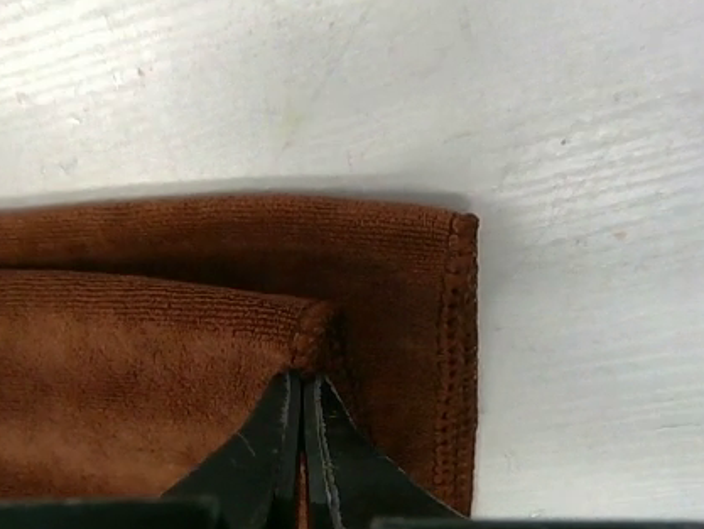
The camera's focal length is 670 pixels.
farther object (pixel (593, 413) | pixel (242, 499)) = pixel (593, 413)
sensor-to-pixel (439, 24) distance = 154 mm
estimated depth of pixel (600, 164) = 161 mm
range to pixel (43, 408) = 183 mm
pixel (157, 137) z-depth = 171 mm
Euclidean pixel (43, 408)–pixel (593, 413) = 155 mm
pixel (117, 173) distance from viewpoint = 176 mm
